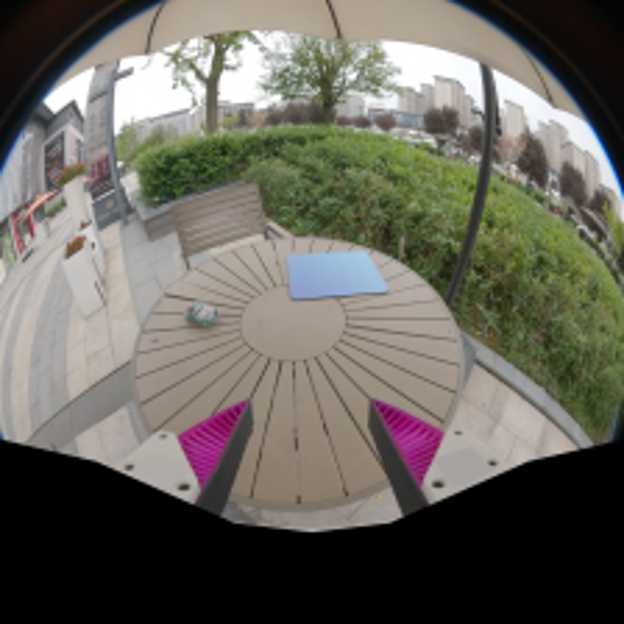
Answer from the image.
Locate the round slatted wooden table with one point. column 293, row 377
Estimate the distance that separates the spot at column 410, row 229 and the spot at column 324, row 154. approx. 1.748 m
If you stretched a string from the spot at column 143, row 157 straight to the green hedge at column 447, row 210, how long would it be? approx. 3.623 m
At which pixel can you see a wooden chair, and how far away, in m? column 221, row 218, 1.129 m
